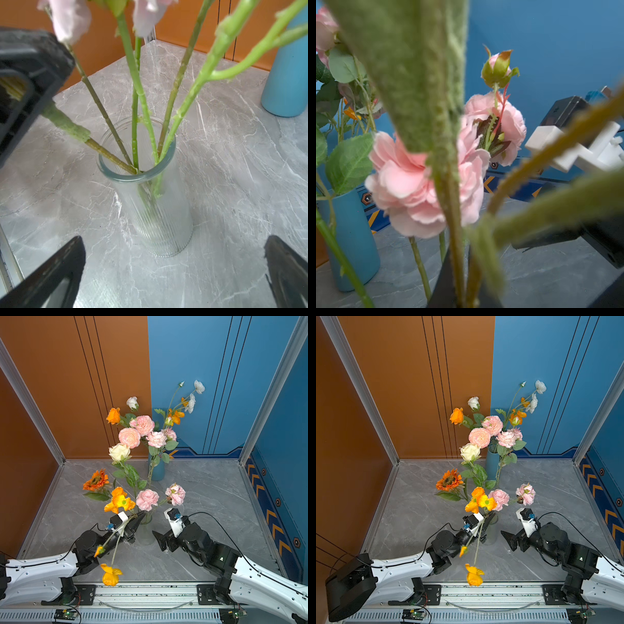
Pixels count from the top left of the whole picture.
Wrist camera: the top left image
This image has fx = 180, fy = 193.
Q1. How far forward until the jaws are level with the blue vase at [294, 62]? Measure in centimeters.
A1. 30.8 cm.

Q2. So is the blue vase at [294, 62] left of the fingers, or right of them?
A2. Right.

